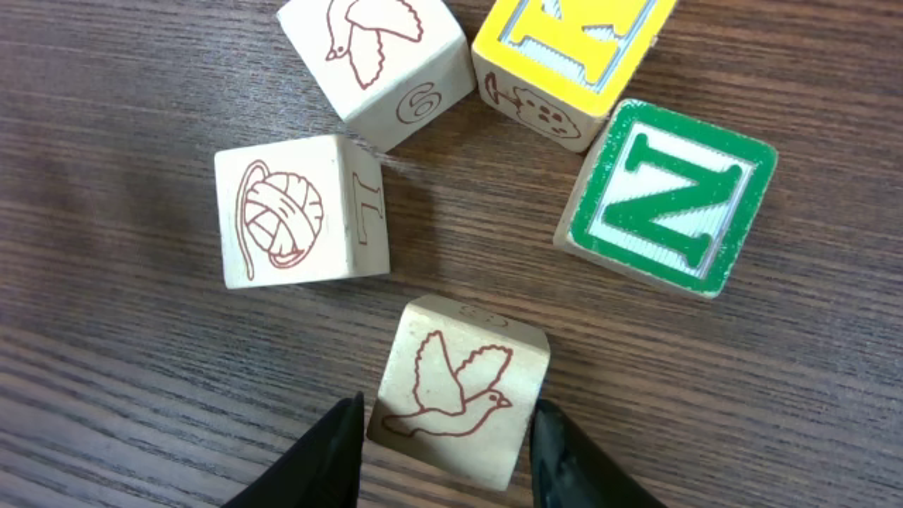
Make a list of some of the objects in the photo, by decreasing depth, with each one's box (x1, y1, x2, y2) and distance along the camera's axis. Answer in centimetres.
yellow letter block: [473, 0, 677, 151], 8.7 cm
green letter block: [554, 100, 777, 298], 8.3 cm

